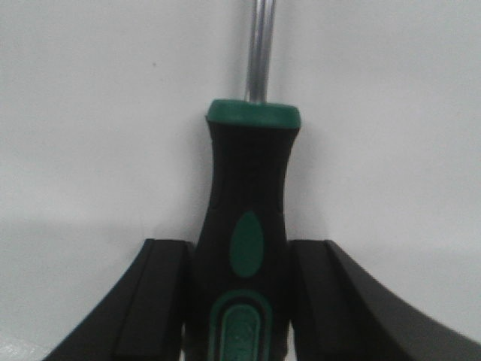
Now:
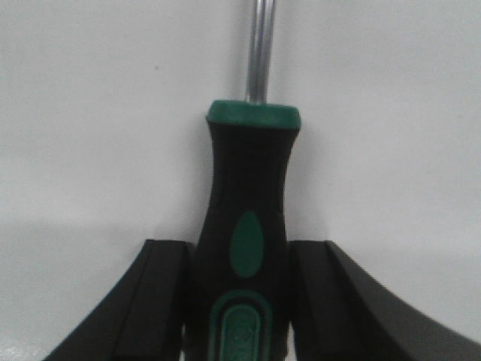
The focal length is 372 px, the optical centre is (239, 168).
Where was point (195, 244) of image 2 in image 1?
[194, 243]
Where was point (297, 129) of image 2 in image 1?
[297, 129]
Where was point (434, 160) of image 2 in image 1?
[434, 159]
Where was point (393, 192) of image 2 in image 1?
[393, 191]
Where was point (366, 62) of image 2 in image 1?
[366, 61]
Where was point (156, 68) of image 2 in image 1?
[155, 66]
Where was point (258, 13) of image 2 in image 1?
[258, 11]
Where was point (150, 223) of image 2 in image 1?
[149, 222]
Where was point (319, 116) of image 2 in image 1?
[319, 115]
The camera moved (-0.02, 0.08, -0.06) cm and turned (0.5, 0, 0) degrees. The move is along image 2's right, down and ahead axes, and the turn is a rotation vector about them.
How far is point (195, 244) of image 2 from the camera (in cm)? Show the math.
Same point in image 1: (194, 243)
Lens distortion: small
Without the rotation = (194, 243) rotated by (-0.5, 0, 0) degrees = (194, 246)
Disparity in y = 246 − 244 = 2 px, too small to triangulate
Depth by eye ≈ 12.9 cm
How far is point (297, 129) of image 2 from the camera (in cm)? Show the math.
Same point in image 1: (297, 129)
Lens distortion: small
Without the rotation = (297, 129) rotated by (-0.5, 0, 0) degrees = (297, 132)
Disparity in y = 132 − 129 = 3 px, too small to triangulate
Depth by eye ≈ 10.3 cm
